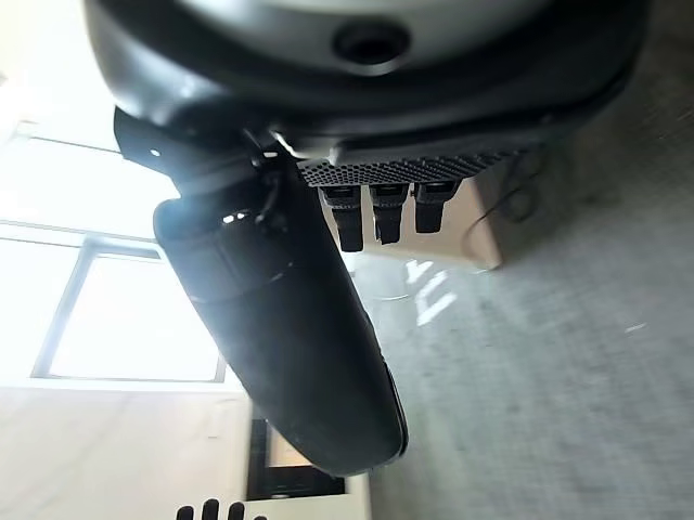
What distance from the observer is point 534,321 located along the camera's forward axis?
1.038 meters

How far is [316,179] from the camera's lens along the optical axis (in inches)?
3.23

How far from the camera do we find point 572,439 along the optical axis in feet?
2.914

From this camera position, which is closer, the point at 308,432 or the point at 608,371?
the point at 308,432

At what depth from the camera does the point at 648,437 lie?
713 millimetres

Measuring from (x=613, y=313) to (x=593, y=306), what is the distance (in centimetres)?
5.1

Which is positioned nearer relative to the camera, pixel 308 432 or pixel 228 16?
pixel 228 16

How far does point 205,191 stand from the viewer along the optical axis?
68mm

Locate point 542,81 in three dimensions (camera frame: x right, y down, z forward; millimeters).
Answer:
(31, -30, 52)

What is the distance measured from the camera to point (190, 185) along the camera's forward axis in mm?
67

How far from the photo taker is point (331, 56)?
0.049 metres

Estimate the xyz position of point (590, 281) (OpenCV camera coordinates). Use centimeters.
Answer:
(65.3, 2.7, 87.6)

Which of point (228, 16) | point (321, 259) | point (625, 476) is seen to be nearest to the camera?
point (228, 16)

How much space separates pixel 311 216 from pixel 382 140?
2.5 cm

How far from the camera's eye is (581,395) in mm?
872

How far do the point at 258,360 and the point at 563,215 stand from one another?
112.4 centimetres

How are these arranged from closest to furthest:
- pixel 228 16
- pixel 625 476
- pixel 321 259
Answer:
pixel 228 16 → pixel 321 259 → pixel 625 476

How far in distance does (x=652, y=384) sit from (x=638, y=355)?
0.064 meters

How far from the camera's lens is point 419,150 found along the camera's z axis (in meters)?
0.063

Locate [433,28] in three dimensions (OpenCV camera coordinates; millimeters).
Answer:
(12, -35, 47)

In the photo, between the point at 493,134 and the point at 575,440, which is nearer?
the point at 493,134

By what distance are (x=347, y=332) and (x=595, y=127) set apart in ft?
3.747

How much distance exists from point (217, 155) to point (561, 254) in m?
1.119
